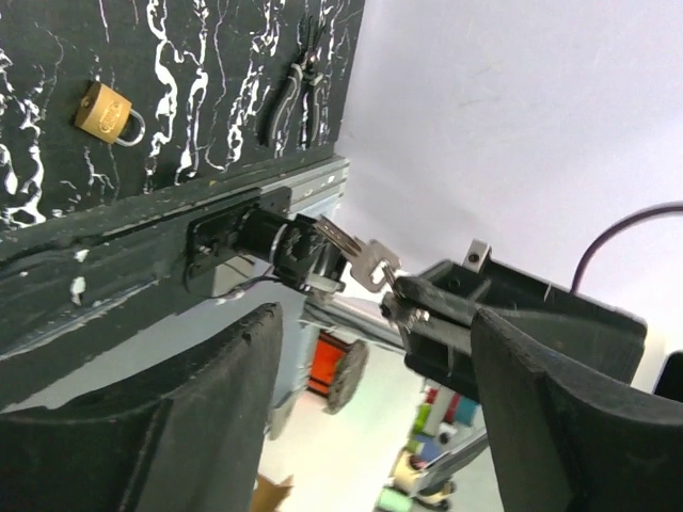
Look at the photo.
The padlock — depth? Depth: 34 cm.
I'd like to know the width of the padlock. Around 4 cm across.
